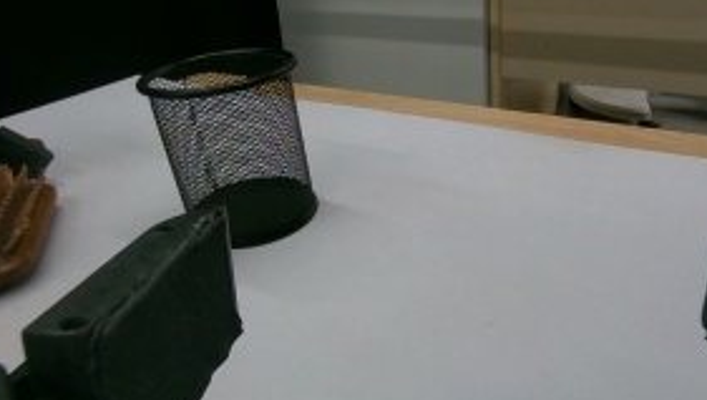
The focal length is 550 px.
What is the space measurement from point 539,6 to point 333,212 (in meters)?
1.221

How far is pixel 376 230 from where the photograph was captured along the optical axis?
0.336m

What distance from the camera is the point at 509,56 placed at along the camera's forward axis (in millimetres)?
1473

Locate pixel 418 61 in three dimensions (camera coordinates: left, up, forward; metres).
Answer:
(-0.197, 0.411, 1.606)

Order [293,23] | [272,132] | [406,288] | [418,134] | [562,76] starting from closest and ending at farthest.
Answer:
[406,288] < [272,132] < [418,134] < [562,76] < [293,23]

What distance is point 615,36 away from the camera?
4.191ft

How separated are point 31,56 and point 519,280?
143.7cm

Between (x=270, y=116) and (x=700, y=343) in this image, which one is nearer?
(x=700, y=343)

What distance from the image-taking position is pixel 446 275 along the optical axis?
0.286 m

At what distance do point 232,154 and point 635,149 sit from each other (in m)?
0.320

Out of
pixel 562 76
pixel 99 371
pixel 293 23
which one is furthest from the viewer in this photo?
pixel 293 23

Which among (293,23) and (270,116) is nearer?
(270,116)

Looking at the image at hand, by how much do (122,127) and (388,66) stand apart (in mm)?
1209

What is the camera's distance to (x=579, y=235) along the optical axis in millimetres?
301

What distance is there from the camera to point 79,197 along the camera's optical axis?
431mm

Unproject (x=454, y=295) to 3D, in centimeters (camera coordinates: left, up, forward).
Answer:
(-5.1, -4.8, 27.0)

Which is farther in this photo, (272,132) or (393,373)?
(272,132)

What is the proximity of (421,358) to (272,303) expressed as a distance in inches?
3.42

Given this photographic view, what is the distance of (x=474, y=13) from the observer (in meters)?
1.443

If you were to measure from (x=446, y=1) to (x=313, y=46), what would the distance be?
514mm

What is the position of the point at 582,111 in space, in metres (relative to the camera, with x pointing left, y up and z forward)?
(-0.845, 0.326, 1.924)

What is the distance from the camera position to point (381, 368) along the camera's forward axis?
234mm

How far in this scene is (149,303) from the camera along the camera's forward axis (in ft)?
0.245
